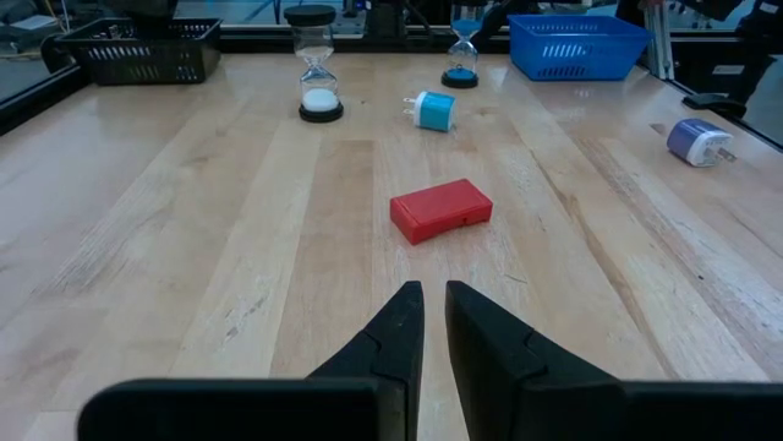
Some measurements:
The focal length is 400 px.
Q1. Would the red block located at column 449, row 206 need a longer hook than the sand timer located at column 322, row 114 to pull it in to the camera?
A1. no

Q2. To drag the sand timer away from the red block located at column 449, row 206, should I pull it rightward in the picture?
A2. no

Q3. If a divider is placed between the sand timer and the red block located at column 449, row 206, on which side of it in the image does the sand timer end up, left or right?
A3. left

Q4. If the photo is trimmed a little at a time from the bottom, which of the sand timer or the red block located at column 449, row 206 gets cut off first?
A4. the red block

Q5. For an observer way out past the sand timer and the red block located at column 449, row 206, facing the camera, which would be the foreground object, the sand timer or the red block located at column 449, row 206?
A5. the sand timer

